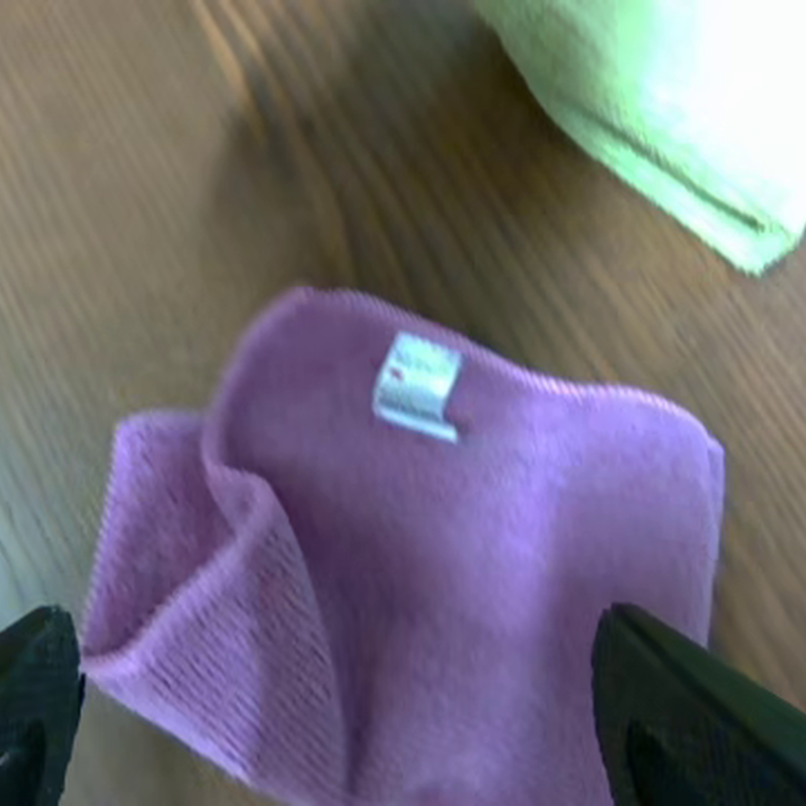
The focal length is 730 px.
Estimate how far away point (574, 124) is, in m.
0.280
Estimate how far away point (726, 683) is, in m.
0.072
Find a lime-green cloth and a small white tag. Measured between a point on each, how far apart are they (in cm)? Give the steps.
Lime-green cloth: pixel (706, 90), depth ≈ 26.1 cm
Small white tag: pixel (417, 370), depth ≈ 20.0 cm
Difference in the image plane ≈ 15.3 cm
Depth difference = 26.1 - 20.0 = 6.1 cm
Total distance = sqrt(difference in the image plane^2 + depth difference^2) = sqrt(15.3^2 + 6.1^2) = 16.5 cm
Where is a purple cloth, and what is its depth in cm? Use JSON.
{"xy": [359, 574], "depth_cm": 18.5}
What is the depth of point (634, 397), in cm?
20.9
